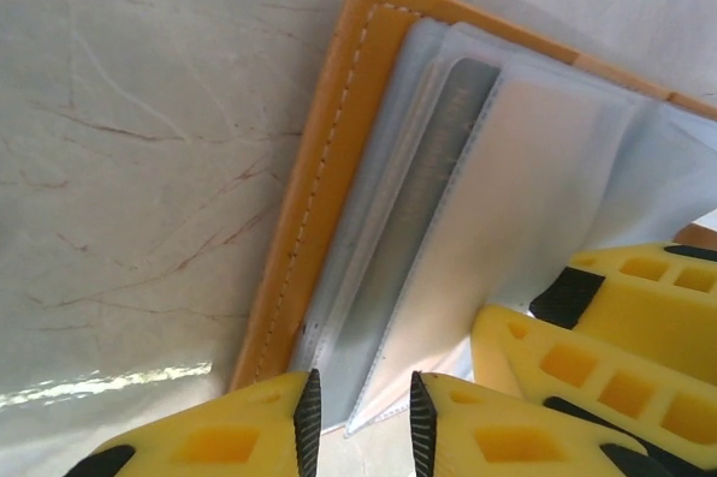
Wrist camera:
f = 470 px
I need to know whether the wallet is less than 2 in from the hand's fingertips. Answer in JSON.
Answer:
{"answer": false}
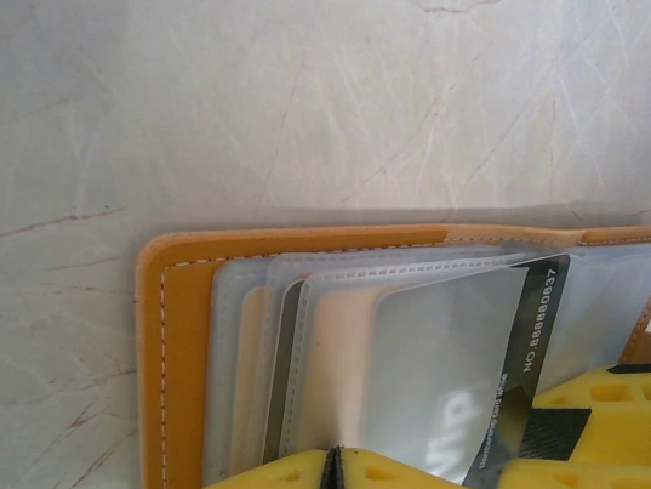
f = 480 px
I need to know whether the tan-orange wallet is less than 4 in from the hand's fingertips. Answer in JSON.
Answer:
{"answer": true}
